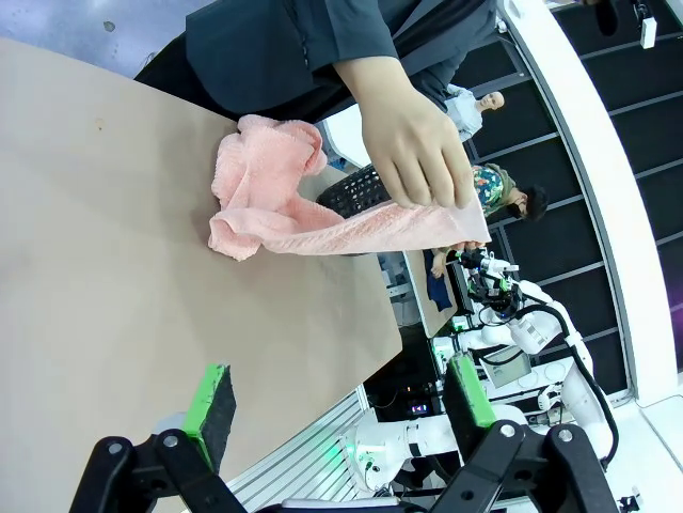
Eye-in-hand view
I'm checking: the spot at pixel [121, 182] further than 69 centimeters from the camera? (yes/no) no
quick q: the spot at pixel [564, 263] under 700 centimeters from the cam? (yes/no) yes
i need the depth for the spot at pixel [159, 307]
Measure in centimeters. roughly 44.6 centimeters
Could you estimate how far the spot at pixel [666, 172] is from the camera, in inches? roughly 136.6 inches
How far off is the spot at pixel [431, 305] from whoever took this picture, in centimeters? roughly 226.4 centimeters
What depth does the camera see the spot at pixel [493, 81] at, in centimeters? roughly 455.8 centimeters
